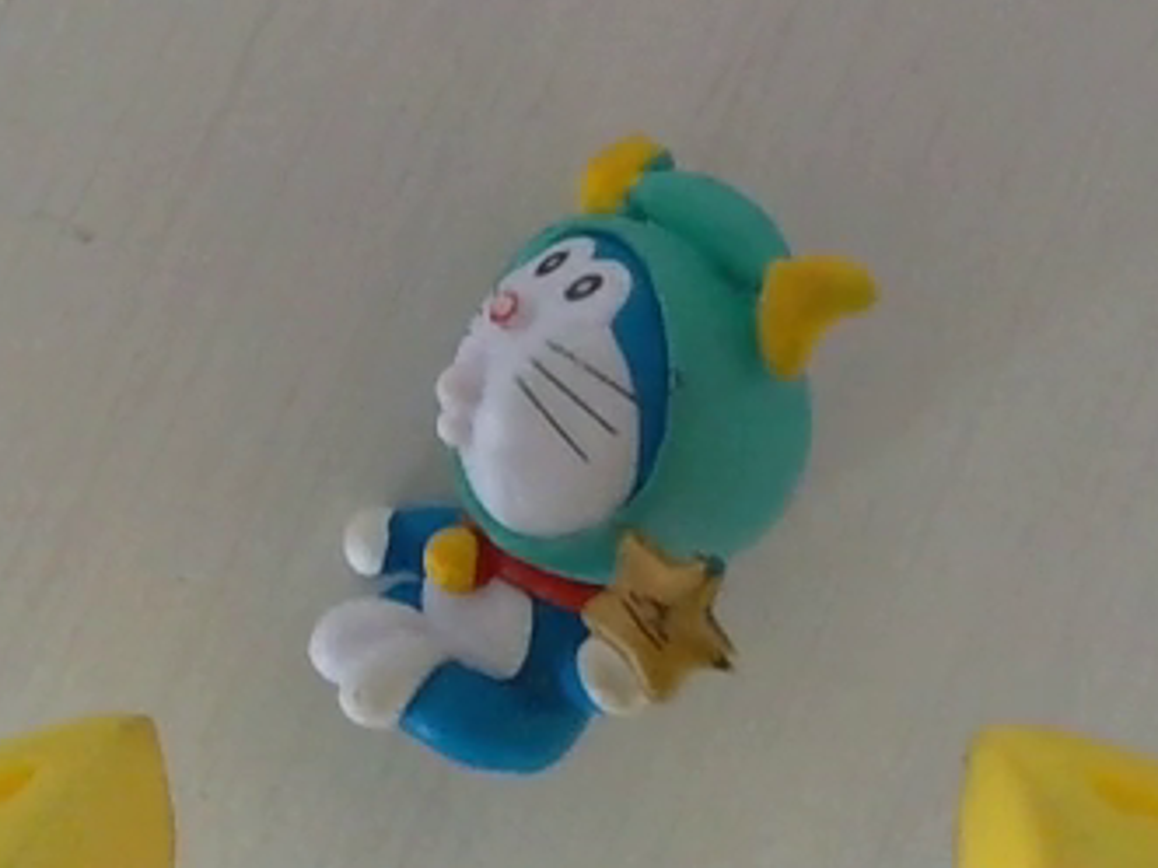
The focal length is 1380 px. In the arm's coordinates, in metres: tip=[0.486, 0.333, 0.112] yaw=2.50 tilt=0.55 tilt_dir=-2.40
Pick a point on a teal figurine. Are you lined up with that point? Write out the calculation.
Teal figurine: at (579, 456)
Spot straight below the gripper: (542, 722)
Gap right in the image ~ 0.002 m
Gap up in the image ~ 0.021 m
Image right, in the arm's axes = (cos(yaw), sin(yaw)) = (cos(2.50), sin(2.50)) = (-0.801, 0.598)
Image up, in the arm's axes = (-sin(yaw), cos(yaw)) = (-0.598, -0.801)
Move = gap right * image right + gap up * image up = 0.002 * (-0.801, 0.598) + 0.021 * (-0.598, -0.801) = (-0.014, -0.016) m
New position = tip + move = (0.486, 0.333) + (-0.014, -0.016) = (0.472, 0.317) m
Length of the move = sqrt((-0.014)**2 + (-0.016)**2) = 0.021 m
Lined up (within 0.02 m)? 0.021 >= 0.02, so no
